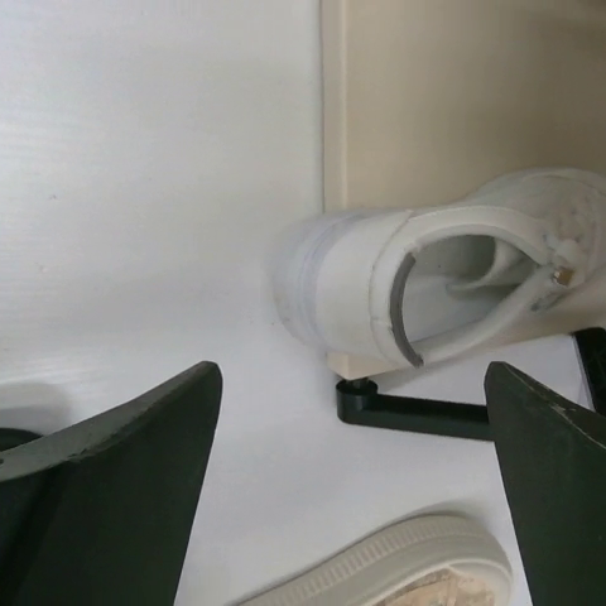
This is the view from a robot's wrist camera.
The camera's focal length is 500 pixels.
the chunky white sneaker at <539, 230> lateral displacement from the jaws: 0.08 meters to the right.
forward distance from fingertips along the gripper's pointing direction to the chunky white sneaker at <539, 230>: 0.08 meters.
